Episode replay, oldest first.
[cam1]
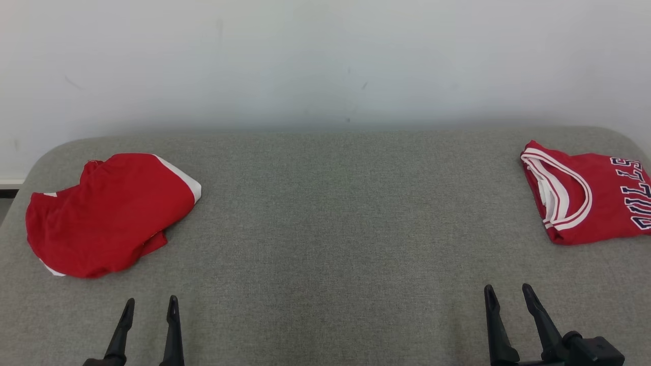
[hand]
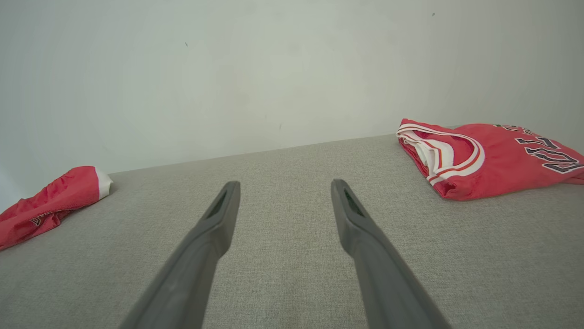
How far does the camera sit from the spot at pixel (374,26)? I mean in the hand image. 52.3 cm
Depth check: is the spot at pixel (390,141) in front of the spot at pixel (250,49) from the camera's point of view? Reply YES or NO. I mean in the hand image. YES
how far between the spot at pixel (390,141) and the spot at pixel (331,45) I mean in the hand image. 28.3 cm
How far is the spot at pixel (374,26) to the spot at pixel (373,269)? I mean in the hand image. 59.2 cm
